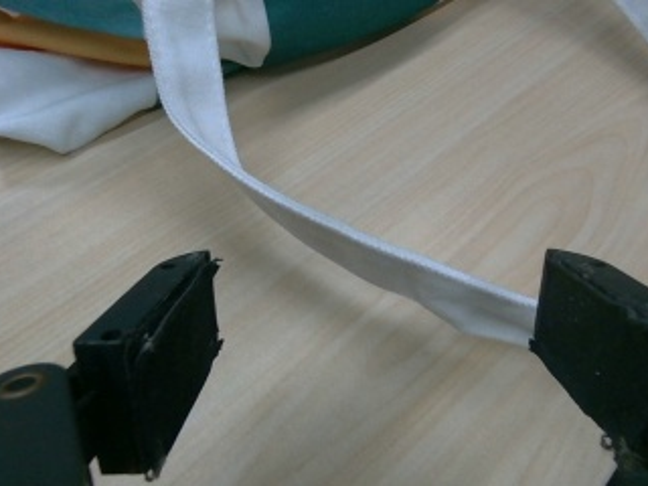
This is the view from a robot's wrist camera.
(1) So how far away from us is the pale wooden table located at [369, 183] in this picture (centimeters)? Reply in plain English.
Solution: Along the camera's viewing axis, the pale wooden table located at [369, 183] is 17.9 centimetres out.
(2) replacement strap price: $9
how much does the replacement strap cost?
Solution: the replacement strap costs $9.
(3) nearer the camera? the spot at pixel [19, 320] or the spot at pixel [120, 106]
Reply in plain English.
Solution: Of the spot at pixel [120, 106] and the spot at pixel [19, 320], the one nearer the lens is the spot at pixel [19, 320].
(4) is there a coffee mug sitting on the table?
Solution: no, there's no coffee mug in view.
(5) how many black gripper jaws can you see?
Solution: there are two black gripper jaws.
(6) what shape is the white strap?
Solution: it's a long, flat, curved strip.
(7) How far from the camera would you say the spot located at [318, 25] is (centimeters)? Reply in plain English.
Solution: The spot located at [318, 25] lies at roughly 19.8 centimetres from the camera.
